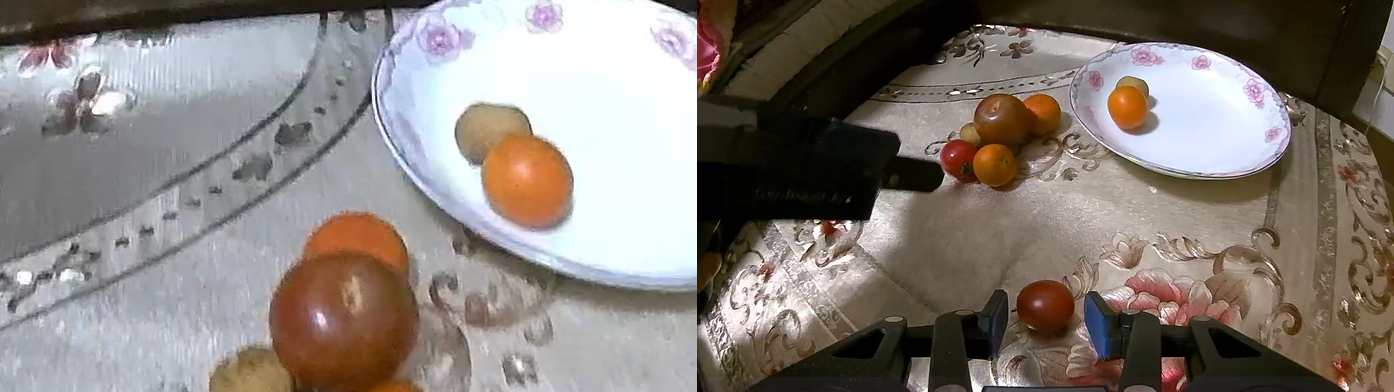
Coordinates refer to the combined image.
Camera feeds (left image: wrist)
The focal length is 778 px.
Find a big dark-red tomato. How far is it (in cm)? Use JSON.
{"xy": [343, 324], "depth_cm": 20.3}
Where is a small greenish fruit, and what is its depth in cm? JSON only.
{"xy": [489, 129], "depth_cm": 27.6}
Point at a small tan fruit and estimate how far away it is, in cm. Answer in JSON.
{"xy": [249, 387], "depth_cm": 21.5}
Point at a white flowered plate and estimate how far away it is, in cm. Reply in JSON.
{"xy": [686, 66], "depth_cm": 32.0}
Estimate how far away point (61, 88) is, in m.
0.327
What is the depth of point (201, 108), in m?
0.323
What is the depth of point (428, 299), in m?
0.263
